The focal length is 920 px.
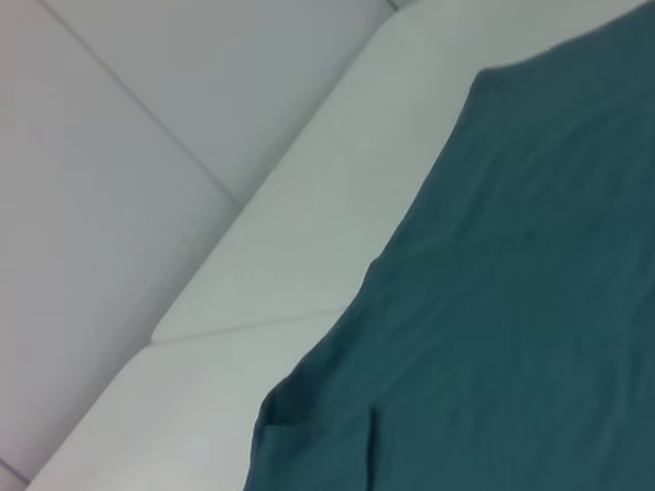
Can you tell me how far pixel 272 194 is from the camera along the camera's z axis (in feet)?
3.41

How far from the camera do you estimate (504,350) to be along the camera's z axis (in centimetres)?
51.2

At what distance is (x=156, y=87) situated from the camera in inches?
41.52

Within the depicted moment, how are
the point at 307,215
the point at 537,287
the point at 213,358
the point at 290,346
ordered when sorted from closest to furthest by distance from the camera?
the point at 537,287 < the point at 290,346 < the point at 213,358 < the point at 307,215

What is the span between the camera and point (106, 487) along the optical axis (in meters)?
0.76

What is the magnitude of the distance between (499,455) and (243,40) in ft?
2.58

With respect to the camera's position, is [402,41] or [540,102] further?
[402,41]

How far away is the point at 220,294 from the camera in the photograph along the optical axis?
0.91 m

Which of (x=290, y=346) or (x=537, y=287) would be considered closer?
(x=537, y=287)

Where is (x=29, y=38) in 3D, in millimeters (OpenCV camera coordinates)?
(-308, -215, 975)

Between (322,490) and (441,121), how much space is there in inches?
16.58

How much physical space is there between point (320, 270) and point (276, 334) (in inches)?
2.78

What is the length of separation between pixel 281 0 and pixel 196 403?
23.75 inches

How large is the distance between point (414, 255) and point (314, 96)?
1.809ft

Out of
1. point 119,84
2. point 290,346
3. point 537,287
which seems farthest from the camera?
point 119,84

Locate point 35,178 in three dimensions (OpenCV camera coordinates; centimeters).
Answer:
(-29.9, -6.9, 96.3)

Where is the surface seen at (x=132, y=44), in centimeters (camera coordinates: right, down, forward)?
(-21.7, -22.5, 104.2)

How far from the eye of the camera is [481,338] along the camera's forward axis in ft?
1.76

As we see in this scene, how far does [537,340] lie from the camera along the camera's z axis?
1.634 feet

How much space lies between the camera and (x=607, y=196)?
557 mm

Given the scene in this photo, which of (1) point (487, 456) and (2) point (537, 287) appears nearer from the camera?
(1) point (487, 456)

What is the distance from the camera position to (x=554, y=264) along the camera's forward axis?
1.778 feet

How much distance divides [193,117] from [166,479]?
1.653ft
